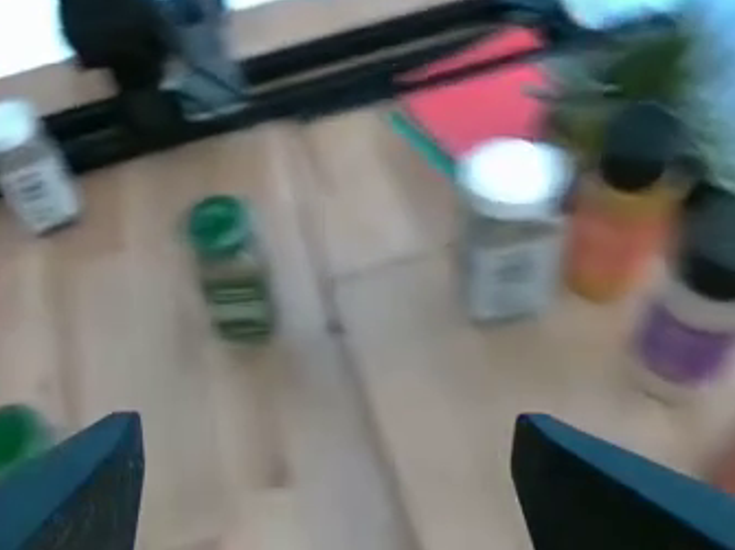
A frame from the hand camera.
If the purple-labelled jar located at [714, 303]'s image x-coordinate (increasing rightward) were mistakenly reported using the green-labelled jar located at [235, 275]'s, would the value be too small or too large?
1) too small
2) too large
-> 1) too small
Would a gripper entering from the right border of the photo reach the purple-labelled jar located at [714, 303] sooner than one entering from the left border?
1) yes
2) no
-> 1) yes
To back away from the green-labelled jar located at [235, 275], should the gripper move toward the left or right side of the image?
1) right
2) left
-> 1) right
